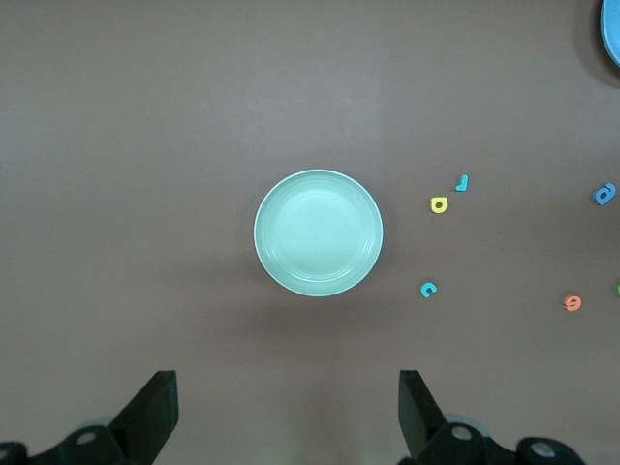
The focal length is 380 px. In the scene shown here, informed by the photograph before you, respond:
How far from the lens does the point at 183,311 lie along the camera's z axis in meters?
0.620

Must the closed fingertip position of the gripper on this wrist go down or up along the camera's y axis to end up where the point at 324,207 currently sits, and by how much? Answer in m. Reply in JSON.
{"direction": "up", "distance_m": 0.107}

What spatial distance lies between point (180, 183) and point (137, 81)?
0.162m

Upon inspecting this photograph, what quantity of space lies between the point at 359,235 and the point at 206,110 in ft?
0.994

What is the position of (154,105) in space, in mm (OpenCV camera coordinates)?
(-240, -199, 565)

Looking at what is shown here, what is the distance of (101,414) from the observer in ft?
2.131

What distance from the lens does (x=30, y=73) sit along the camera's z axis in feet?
1.820

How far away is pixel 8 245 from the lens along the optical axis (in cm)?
59.8

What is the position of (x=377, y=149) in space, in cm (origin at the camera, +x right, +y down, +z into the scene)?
(9.9, -13.5, 58.0)

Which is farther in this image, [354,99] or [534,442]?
[354,99]

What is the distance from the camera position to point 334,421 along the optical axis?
65.6cm

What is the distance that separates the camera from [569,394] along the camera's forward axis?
2.140 feet

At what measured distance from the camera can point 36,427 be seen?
2.140ft

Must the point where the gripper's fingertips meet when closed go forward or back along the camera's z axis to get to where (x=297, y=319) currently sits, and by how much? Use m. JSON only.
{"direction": "forward", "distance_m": 0.460}

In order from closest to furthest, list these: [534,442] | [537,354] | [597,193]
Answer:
[534,442], [597,193], [537,354]

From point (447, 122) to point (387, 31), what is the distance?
0.161 metres

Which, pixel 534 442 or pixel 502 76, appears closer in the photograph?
pixel 534 442

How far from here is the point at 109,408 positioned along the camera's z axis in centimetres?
64.8

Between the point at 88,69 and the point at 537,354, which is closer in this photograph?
the point at 88,69

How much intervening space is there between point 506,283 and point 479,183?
173 millimetres

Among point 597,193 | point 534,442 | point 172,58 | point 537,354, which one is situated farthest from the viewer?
point 537,354

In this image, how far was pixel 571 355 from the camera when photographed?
0.640 metres

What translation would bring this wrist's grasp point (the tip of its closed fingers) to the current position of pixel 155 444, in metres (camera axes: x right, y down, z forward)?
(-0.043, 0.009, -0.037)

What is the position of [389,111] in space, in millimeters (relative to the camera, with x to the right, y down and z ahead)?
(117, -190, 570)

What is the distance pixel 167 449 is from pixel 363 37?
0.760 meters

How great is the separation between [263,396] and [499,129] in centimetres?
58.4

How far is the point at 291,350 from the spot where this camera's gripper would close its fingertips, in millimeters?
487
